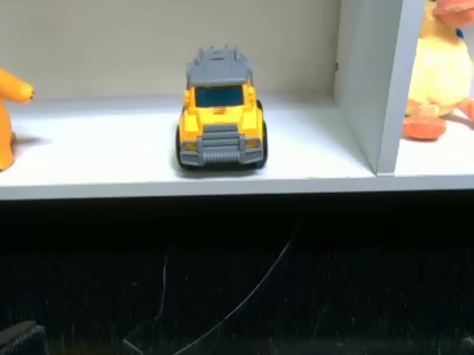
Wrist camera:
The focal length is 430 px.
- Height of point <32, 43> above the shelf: 5.8 centimetres.
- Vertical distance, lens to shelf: 14.5 centimetres.
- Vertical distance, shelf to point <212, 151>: 2.3 centimetres.
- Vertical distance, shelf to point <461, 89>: 2.9 centimetres.
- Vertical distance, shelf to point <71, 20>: 7.7 centimetres.
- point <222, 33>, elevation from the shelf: 5.8 centimetres.
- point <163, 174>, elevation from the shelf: 0.0 centimetres.
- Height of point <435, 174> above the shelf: 0.0 centimetres.
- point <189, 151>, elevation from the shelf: 2.3 centimetres.
